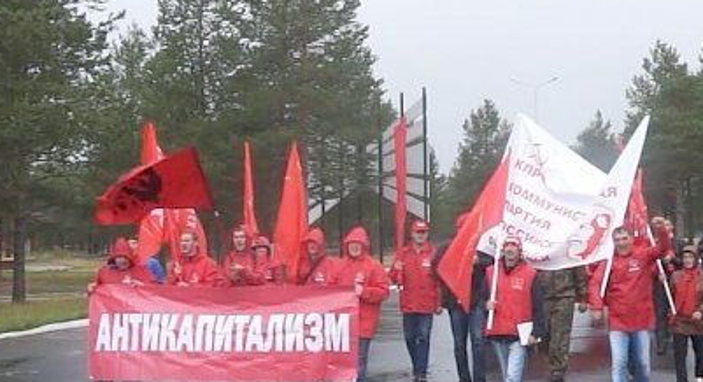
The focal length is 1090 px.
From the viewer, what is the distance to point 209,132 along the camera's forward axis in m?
42.6

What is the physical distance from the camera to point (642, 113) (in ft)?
248

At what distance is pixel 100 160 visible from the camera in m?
32.1

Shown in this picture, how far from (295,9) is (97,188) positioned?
13730mm

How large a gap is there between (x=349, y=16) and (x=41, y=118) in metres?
25.7

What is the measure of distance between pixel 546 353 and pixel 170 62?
3228 centimetres

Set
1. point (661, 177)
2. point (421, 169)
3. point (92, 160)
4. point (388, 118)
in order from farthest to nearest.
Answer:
point (661, 177), point (388, 118), point (92, 160), point (421, 169)

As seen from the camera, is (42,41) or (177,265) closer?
(177,265)

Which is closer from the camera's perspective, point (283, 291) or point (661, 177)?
point (283, 291)

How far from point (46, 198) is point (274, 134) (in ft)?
31.0

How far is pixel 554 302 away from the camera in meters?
13.3

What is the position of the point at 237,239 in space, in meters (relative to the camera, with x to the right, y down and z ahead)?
(-1.19, 0.50, 11.39)

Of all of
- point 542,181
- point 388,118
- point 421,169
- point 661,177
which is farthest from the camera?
point 661,177

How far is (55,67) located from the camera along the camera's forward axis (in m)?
26.0

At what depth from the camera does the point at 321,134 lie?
4492cm

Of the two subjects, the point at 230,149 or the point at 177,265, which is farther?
the point at 230,149

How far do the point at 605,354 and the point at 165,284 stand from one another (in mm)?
6728

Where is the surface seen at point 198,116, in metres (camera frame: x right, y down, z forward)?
(-6.33, -3.09, 45.27)

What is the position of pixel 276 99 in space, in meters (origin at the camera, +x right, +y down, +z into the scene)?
(-2.98, -3.63, 43.15)

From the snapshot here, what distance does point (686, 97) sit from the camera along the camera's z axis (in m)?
66.6

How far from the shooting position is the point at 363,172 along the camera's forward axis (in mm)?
48816

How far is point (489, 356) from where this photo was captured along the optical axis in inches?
587

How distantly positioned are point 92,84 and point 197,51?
18.3 meters
